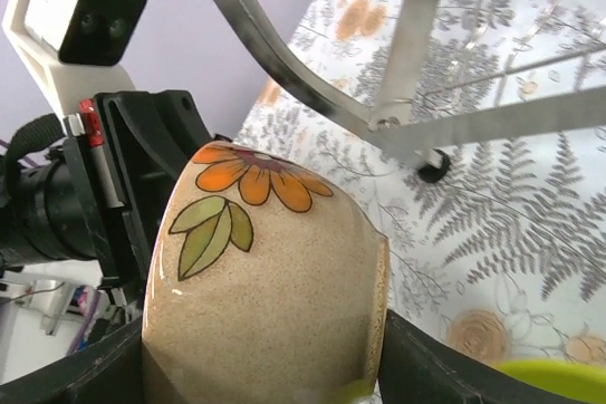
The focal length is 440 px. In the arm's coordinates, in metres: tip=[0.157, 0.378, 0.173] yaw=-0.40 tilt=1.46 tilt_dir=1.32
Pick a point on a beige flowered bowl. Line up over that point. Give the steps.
Beige flowered bowl: at (267, 301)
Where the gripper would land: (513, 384)
Gap right in the image ≈ 0.031 m, ignoring height (the point only appears left of the landing spot because of the viewpoint)
Gap up in the image ≈ -0.011 m, ignoring height (the point only appears above the landing spot because of the viewpoint)
Image right, in the arm's axes = (cos(yaw), sin(yaw)) = (cos(-0.40), sin(-0.40)) = (0.921, -0.389)
Image up, in the arm's axes = (-sin(yaw), cos(yaw)) = (0.389, 0.921)
Move = gap right × image right + gap up × image up = 0.031 × (0.921, -0.389) + (-0.011) × (0.389, 0.921) = (0.024, -0.022) m
Goal = tip + move = (0.157, 0.378) + (0.024, -0.022) = (0.181, 0.356) m
Distance to move = √(0.024² + (-0.022)²) = 0.033 m
Lined up before the move (within 0.02 m)? 0.033 ≥ 0.02, so no
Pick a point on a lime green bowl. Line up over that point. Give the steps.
Lime green bowl: at (596, 385)
Where the gripper would land: (513, 384)
Gap right in the image ≈ 0.059 m
Gap up in the image ≈ -0.022 m
Image right, in the arm's axes = (cos(yaw), sin(yaw)) = (cos(-0.40), sin(-0.40)) = (0.921, -0.389)
Image up, in the arm's axes = (-sin(yaw), cos(yaw)) = (0.389, 0.921)
Move = gap right × image right + gap up × image up = 0.059 × (0.921, -0.389) + (-0.022) × (0.389, 0.921) = (0.046, -0.043) m
Goal = tip + move = (0.157, 0.378) + (0.046, -0.043) = (0.203, 0.335) m
Distance to move = √(0.046² + (-0.043)²) = 0.063 m
Lined up before the move (within 0.02 m)? 0.063 ≥ 0.02, so no
